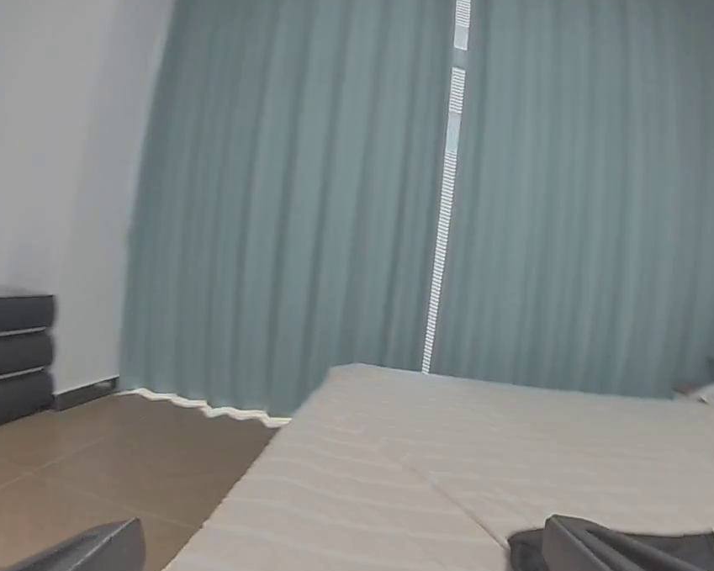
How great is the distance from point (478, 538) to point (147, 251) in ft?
7.28

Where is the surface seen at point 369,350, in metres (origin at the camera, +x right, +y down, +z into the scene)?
(0.061, 0.308, 2.056)

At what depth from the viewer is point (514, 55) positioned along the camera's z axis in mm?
1975

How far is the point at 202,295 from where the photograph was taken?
220.2 centimetres

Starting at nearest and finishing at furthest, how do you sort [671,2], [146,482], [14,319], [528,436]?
[528,436]
[146,482]
[14,319]
[671,2]

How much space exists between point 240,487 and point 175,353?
183.4 cm

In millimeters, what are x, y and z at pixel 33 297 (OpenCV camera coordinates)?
(-1418, 34, 1622)

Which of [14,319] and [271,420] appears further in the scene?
[271,420]

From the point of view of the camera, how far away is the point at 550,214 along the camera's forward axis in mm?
1958

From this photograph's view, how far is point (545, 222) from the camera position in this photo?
196.1 centimetres

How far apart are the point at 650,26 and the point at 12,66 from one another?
124.44 inches

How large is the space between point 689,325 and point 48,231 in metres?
3.16

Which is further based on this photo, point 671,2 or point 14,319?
point 671,2

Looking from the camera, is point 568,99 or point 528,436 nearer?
point 528,436

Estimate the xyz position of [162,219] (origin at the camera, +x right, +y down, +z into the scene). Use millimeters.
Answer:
(-1047, -369, 2219)

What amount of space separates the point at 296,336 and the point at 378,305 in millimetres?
434

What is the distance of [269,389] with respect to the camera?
214.1 cm

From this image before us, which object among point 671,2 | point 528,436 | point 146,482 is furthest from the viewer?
point 671,2

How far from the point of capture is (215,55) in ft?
7.14

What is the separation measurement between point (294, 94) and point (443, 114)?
2.471ft

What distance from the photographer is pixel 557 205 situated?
1953mm

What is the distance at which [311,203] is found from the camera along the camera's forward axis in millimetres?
2116

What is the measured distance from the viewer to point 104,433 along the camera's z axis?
5.368 ft
